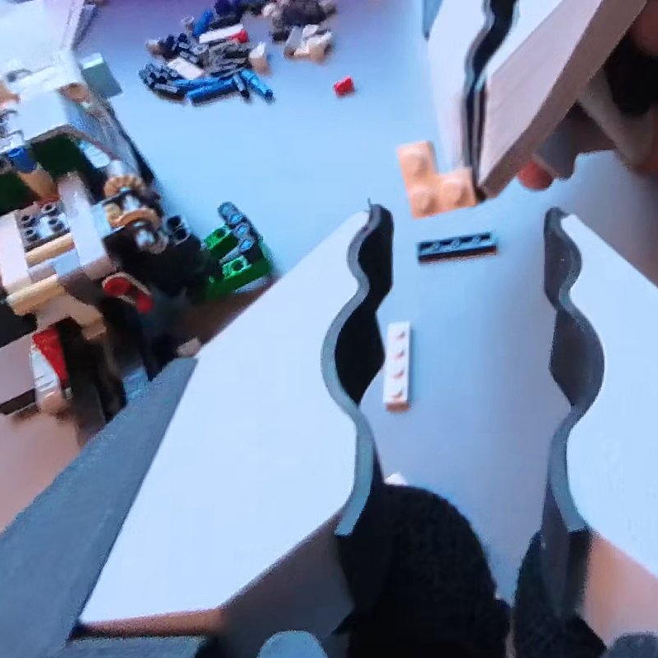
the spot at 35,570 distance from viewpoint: 8cm
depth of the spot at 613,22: 14cm
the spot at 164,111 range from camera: 36cm
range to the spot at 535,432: 21cm
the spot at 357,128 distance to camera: 32cm
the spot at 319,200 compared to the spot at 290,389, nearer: the spot at 290,389
